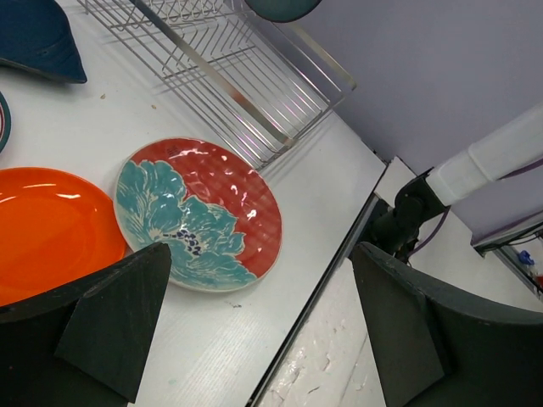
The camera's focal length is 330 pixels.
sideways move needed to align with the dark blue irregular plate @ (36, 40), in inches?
Estimate: 11.3 in left.

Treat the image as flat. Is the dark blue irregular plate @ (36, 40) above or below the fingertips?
In the image, the dark blue irregular plate @ (36, 40) is above the fingertips.

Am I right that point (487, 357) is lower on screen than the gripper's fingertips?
Yes.

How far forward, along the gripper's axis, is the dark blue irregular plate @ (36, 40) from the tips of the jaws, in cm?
Roughly 34.0 cm.

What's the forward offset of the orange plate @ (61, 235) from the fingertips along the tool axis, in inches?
Looks like 3.9 in.

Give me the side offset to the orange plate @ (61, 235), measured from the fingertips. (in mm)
Something like 200 mm left.

